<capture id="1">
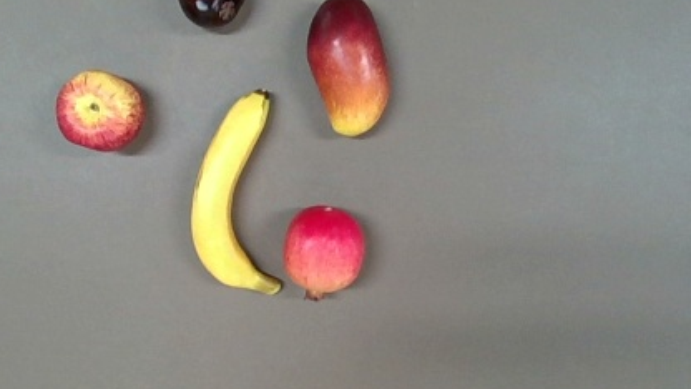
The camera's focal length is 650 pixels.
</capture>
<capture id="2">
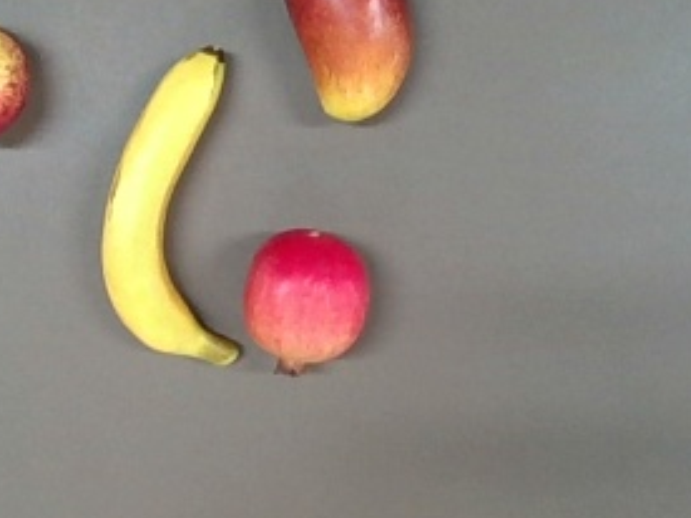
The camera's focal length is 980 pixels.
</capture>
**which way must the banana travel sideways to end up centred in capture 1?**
Right

